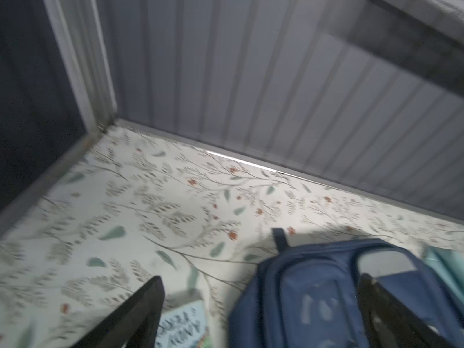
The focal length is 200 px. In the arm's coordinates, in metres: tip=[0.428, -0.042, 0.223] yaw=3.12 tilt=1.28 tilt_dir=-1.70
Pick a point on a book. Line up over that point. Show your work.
Book: pixel (182, 331)
Spot straight below the gripper: (198, 347)
Offset right in the picture: about -0.022 m
Offset up in the picture: about 0.011 m
Picture right, in the arm's axes = (cos(yaw), sin(yaw)) = (cos(3.12), sin(3.12)) = (-1.000, 0.022)
Picture up, in the arm's axes = (-sin(yaw), cos(yaw)) = (-0.022, -1.000)
Move = offset right * picture right + offset up * picture up = -0.022 * (-1.000, 0.022) + 0.011 * (-0.022, -1.000) = (0.022, -0.011) m
Target = tip + move = (0.428, -0.042) + (0.022, -0.011) = (0.450, -0.053) m
Distance to move = sqrt(0.022^2 + (-0.011)^2) = 0.025 m
Lined up before the move (within 0.02 m)? 0.025 >= 0.02, so no
